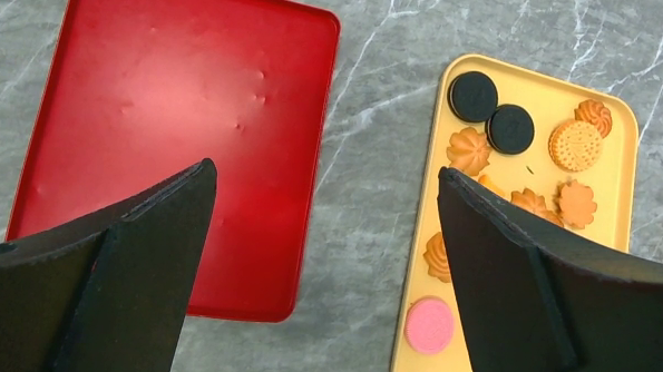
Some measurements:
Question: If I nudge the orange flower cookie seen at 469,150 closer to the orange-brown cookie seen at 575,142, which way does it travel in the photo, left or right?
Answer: right

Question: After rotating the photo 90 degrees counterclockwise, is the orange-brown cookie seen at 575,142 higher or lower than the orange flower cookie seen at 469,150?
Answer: higher

